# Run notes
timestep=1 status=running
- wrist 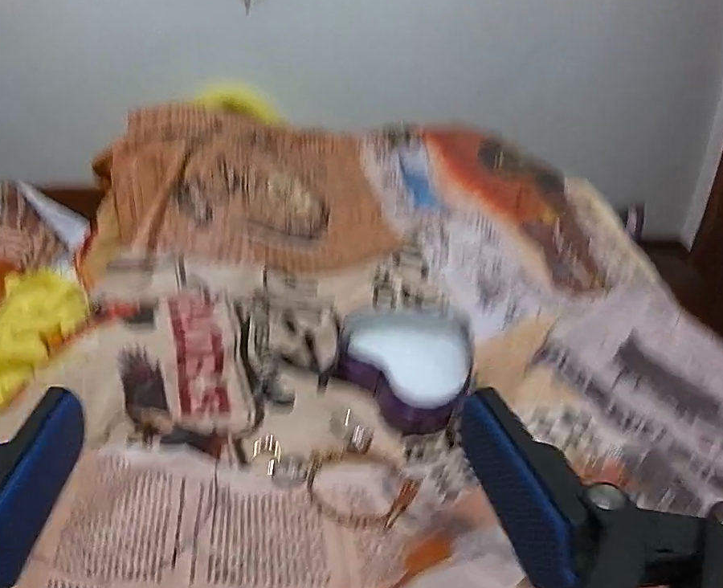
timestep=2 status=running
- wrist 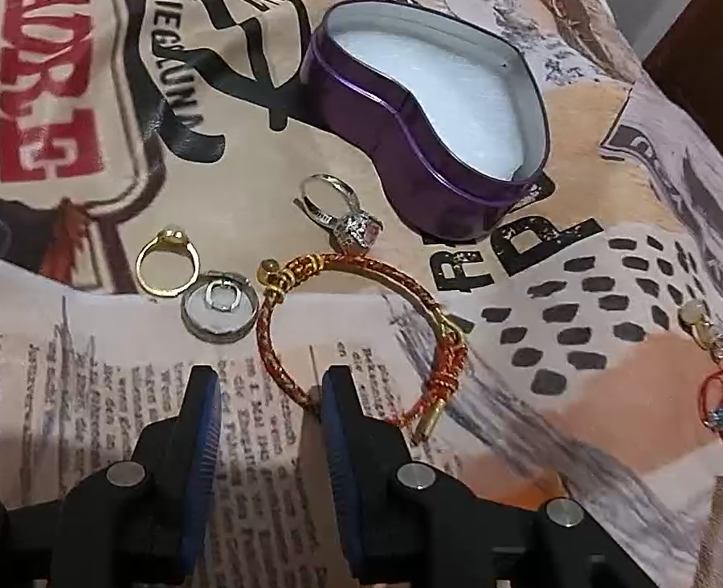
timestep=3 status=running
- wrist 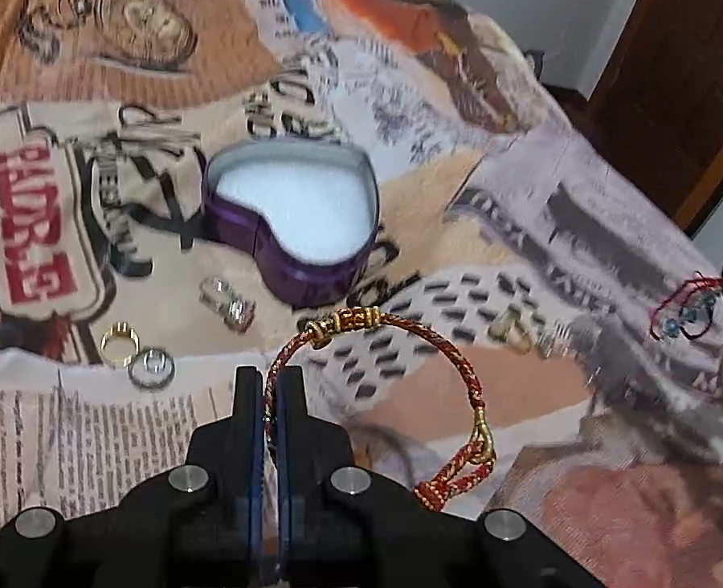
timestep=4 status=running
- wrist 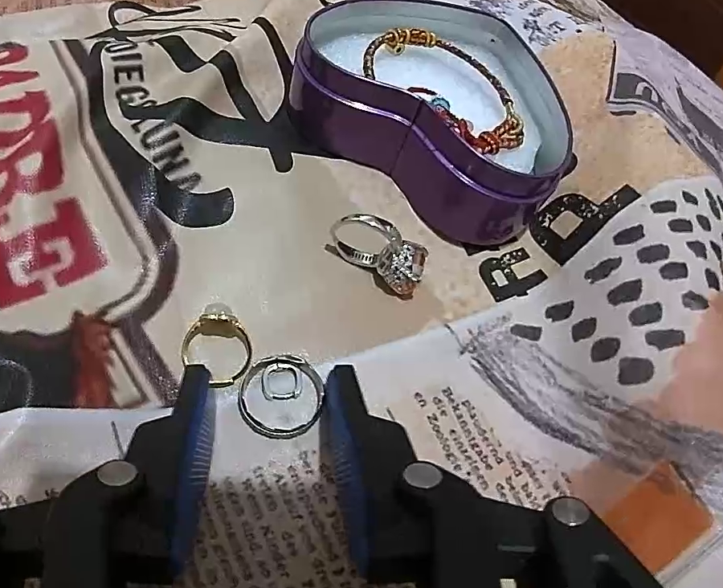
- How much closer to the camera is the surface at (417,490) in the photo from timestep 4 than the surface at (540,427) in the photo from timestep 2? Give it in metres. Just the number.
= 0.05
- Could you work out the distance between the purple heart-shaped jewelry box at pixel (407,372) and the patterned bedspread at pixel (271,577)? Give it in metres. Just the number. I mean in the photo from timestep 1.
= 0.17
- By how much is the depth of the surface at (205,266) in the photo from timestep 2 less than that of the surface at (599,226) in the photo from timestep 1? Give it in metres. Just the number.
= 0.57
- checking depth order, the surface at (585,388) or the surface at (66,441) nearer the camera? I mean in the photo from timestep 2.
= surface at (66,441)
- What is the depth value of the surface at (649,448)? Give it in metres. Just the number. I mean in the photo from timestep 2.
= 0.12
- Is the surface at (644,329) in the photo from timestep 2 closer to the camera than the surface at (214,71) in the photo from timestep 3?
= yes
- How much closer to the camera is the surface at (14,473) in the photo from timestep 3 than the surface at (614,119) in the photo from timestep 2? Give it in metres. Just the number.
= 0.07
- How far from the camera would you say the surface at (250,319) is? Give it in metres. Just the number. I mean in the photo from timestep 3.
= 0.25
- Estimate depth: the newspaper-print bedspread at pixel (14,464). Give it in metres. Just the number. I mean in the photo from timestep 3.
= 0.16
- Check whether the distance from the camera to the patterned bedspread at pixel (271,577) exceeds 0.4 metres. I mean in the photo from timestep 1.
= no
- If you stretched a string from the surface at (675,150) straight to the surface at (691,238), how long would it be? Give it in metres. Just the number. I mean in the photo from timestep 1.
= 0.46
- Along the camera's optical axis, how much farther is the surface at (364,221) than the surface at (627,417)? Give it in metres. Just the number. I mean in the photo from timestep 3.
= 0.06
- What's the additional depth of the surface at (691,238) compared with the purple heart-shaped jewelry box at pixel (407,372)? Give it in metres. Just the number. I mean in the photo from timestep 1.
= 1.66
